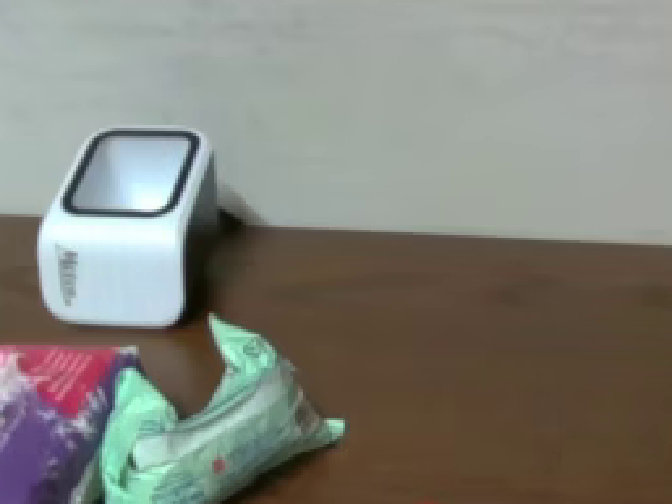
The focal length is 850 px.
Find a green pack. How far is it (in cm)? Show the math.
Location: (176, 463)
Edge pixels: (105, 485), (292, 365)
Size in pixels = √((292 − 105)² + (485 − 365)²) = 222 px
Actual size ≈ 9.0 cm
Depth = focal length × actual size / size in pixels = 850 × 9.0 / 222 = 34.5 cm
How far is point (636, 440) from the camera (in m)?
0.394
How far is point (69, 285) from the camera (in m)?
0.490
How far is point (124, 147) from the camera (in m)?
0.525
